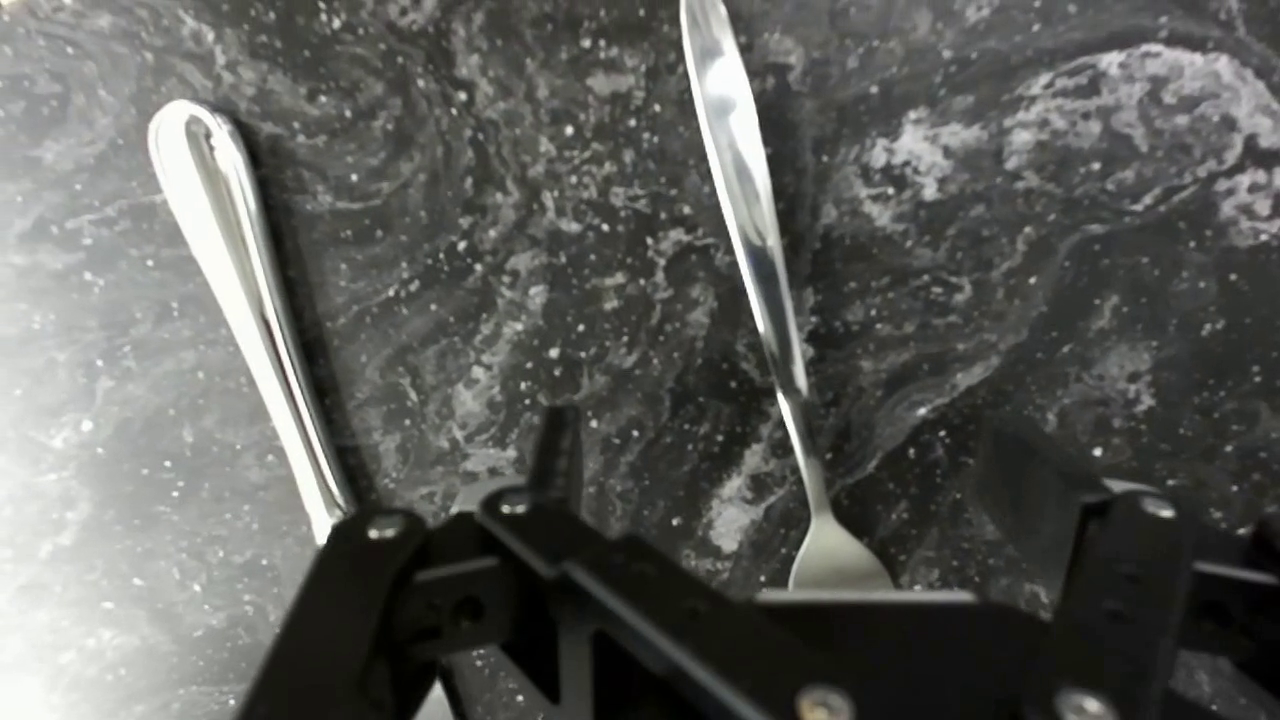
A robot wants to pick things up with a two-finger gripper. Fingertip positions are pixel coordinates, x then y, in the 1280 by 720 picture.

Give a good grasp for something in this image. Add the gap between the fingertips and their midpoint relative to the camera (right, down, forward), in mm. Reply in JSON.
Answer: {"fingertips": [[207, 353], [341, 310]], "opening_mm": 37, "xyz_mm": [-93, -7, 183]}

